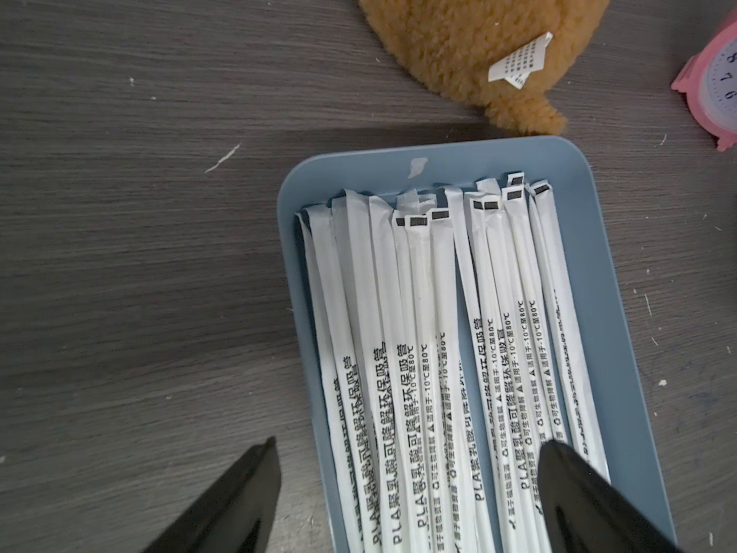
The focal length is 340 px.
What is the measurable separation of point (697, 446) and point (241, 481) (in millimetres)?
338

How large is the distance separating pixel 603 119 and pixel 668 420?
0.228 metres

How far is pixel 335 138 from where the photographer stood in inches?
8.33

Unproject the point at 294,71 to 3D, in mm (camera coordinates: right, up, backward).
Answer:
(-44, 117, -211)

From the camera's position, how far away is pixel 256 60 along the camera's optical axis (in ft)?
0.679

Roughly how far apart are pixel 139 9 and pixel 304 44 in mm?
87

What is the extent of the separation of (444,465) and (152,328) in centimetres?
16.8

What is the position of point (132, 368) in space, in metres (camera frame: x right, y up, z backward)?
(-0.114, -0.042, -0.177)

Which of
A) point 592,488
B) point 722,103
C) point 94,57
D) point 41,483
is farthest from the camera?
point 722,103

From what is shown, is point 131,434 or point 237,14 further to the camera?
point 237,14

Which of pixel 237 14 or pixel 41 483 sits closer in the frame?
pixel 41 483

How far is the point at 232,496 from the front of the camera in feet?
0.256

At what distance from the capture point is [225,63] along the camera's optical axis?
0.667ft

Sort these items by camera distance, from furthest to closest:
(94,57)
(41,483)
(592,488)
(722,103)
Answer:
(722,103) → (94,57) → (41,483) → (592,488)

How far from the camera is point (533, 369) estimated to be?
208mm

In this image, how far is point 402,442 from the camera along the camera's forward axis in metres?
0.185

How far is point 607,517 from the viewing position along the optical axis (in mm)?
63

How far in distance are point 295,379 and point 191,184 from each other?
11.3 centimetres

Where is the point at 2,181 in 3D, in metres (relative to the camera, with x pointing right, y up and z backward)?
(-0.170, 0.042, -0.176)

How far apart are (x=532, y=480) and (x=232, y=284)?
204 mm

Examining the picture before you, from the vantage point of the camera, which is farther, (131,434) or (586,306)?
(586,306)

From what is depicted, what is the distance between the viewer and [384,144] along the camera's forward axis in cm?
21.8

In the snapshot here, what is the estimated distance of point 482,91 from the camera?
0.188 metres
